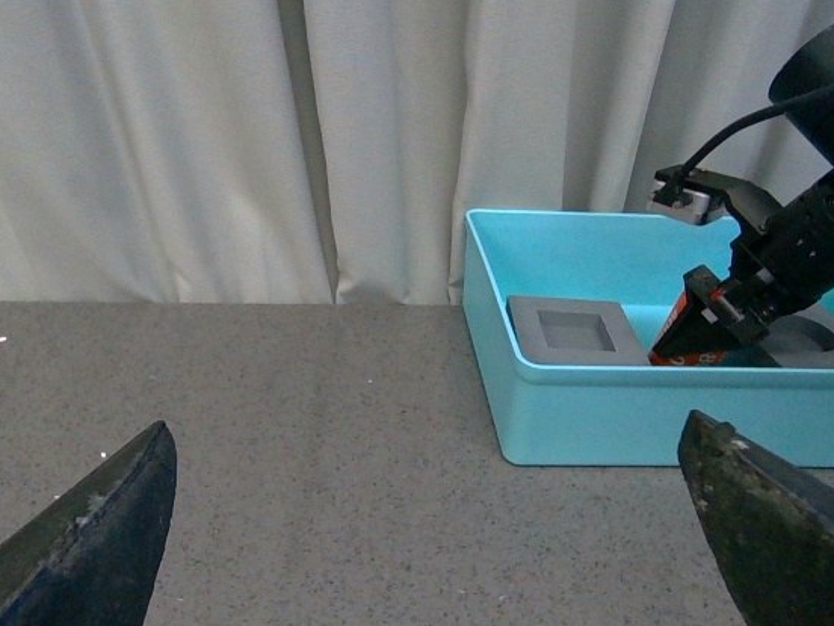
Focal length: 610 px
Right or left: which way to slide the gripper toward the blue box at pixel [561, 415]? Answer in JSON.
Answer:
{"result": "right"}
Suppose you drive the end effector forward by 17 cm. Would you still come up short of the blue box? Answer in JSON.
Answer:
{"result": true}
